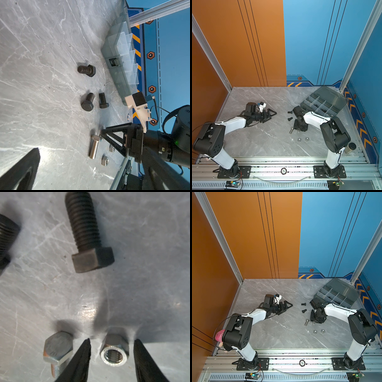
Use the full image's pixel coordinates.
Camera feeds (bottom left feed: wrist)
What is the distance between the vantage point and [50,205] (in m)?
0.077

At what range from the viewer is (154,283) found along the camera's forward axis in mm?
73

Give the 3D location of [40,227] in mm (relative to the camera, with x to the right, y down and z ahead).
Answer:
(-39, -41, 84)

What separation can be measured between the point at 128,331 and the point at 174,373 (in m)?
0.064

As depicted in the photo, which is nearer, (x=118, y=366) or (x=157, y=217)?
(x=157, y=217)

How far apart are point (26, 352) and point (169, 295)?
0.563 ft

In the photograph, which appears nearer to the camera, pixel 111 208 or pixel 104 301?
pixel 111 208

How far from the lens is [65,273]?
3.62 inches

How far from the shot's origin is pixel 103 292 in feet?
0.289

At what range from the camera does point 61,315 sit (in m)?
0.110

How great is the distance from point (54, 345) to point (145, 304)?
8.7cm

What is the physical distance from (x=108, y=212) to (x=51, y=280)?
0.067m

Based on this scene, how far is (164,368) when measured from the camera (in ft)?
0.321

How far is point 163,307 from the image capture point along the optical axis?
0.252ft

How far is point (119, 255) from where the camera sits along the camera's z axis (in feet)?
0.242

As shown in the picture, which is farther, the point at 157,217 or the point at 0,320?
the point at 0,320

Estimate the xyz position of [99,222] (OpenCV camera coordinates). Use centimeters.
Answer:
(0.3, -4.0, 7.1)
